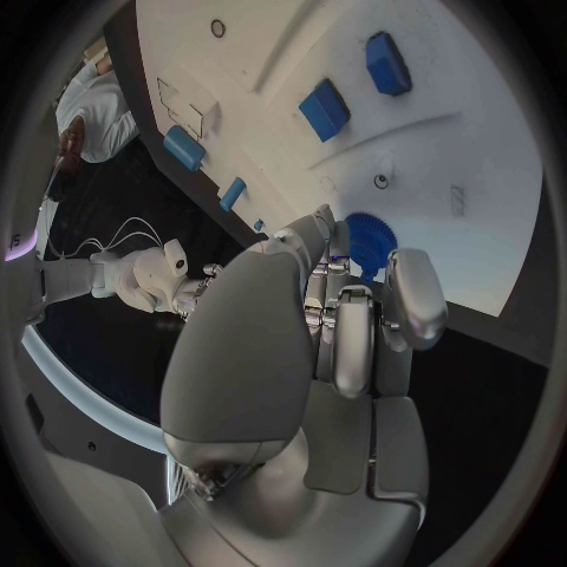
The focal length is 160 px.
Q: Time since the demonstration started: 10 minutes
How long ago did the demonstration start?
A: The demonstration started 10 minutes ago.
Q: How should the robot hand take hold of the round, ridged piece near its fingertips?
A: It should grip the piece gently but firmly around its ridged edge so that it doesn't slip.
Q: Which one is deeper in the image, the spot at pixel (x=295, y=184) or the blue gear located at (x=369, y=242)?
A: The spot at pixel (x=295, y=184)
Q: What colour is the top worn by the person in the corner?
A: The person is wearing a white top.
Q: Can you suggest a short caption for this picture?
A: Robot hand reaching over a task board
